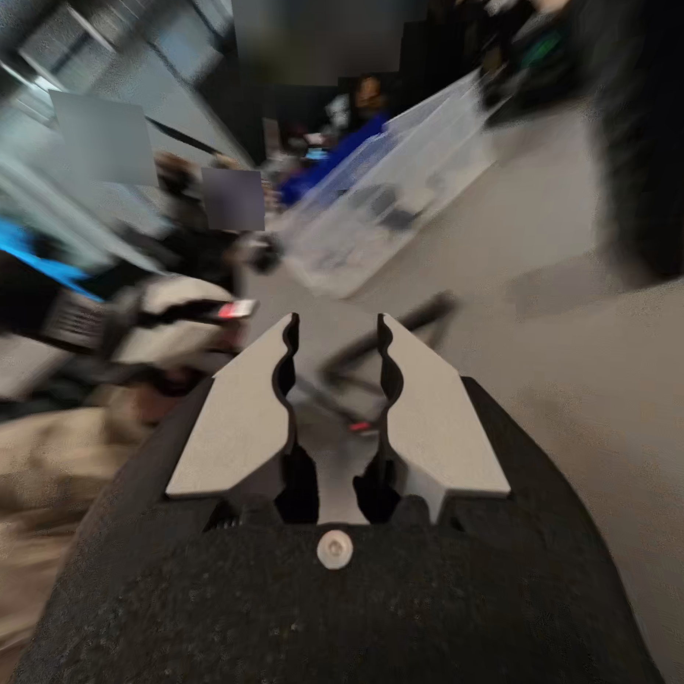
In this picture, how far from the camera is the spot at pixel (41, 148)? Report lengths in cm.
381.6
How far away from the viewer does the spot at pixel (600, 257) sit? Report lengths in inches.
8.1
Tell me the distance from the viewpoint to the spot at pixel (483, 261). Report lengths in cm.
27.9
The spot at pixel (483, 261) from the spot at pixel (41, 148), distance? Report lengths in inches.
230.7
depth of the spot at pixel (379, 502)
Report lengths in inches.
7.2
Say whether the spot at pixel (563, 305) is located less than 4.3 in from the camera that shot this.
No
